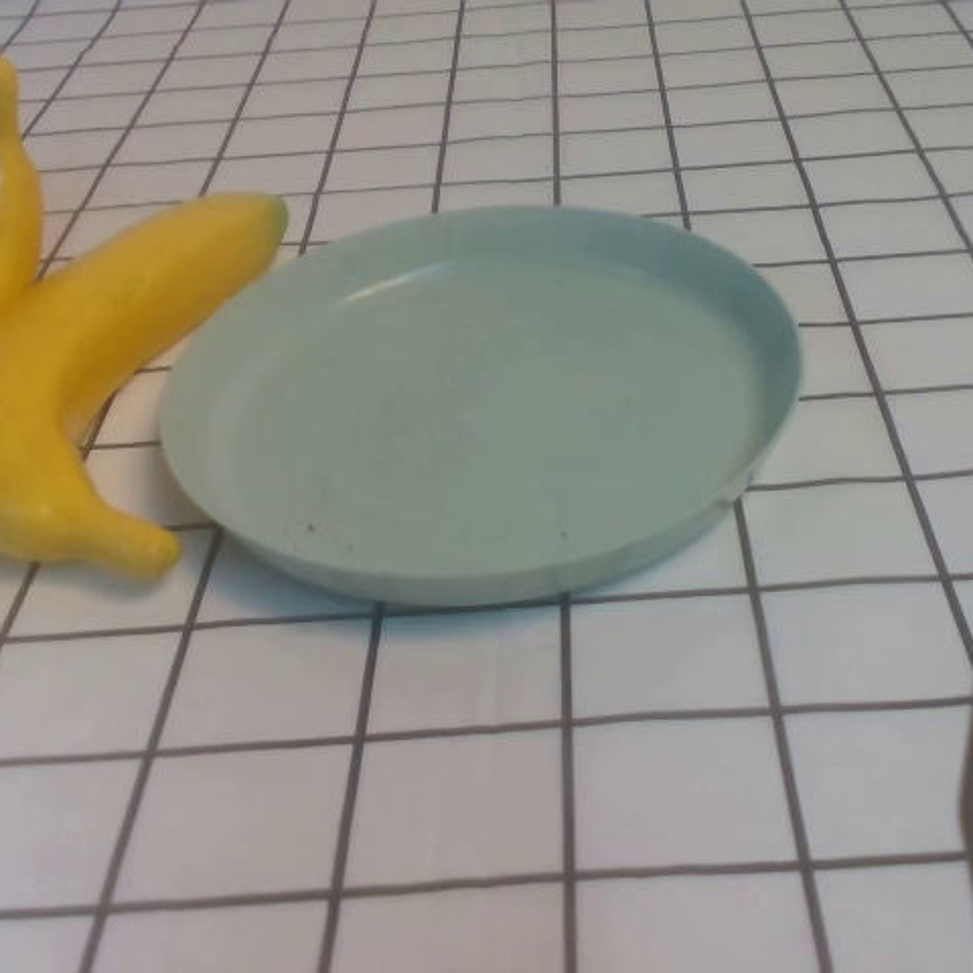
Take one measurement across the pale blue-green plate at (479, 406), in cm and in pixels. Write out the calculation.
True size ≈ 18.0 cm
Opposite edges: (164, 425), (797, 388)
Size in the image = √((797 − 164)² + (425 − 388)²) = 634 px
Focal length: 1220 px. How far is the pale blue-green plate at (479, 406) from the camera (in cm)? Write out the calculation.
Distance = focal length × true size / size in the image = 1220 × 18.0 / 634 = 34.6 cm
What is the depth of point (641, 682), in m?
0.291
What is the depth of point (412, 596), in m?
0.300
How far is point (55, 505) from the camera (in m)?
0.311
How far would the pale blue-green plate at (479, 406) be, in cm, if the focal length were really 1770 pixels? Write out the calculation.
Distance = focal length × true size / size in the image = 1770 × 18.0 / 634 = 50.3 cm
